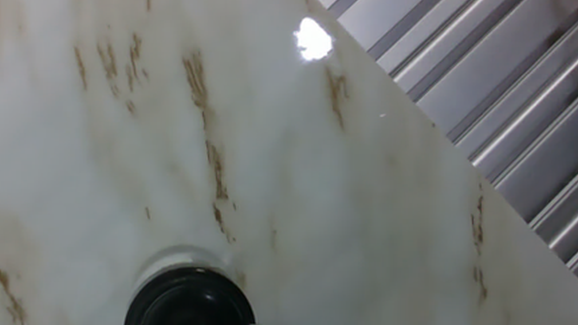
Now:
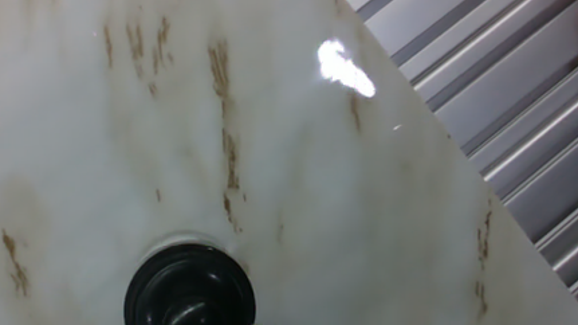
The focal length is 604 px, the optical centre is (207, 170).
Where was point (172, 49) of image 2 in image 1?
[146, 64]
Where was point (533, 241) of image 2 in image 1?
[527, 220]
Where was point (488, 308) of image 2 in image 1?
[488, 293]
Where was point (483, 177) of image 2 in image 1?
[471, 163]
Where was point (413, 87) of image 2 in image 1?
[393, 79]
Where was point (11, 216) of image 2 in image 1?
[0, 250]
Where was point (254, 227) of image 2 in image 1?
[246, 236]
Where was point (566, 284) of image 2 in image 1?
[563, 260]
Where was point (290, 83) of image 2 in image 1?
[268, 87]
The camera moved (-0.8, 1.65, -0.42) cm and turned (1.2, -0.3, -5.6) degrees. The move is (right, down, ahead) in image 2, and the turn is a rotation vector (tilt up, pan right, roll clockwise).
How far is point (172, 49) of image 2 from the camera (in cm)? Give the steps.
Match in image 1: (146, 64)
Lens distortion: small
Without the rotation = (146, 64) rotated by (-1.2, 0.3, 5.6) degrees = (159, 72)
Disparity in y = 72 - 49 = 23 px
Pixels from centre = 72 - 170 = -98 px
Depth = (focal length * move down - pixels from centre * move ahead) / disparity = (604 * 1.65 - (-98) * (-0.42)) / 23 = (996.6 - 41.16) / 23 = 955.44 / 23 = 41.5 cm
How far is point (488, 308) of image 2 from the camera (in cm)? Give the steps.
Match in image 1: (488, 293)
Lens distortion: small
Without the rotation = (488, 293) rotated by (-1.2, 0.3, 5.6) degrees = (479, 334)
Disparity in y = 334 - 308 = 26 px
Pixels from centre = 334 - 170 = 164 px
Depth = (focal length * move down - pixels from centre * move ahead) / disparity = (604 * 1.65 - 164 * (-0.42)) / 26 = (996.6 - (-68.88)) / 26 = 1065.48 / 26 = 41.0 cm
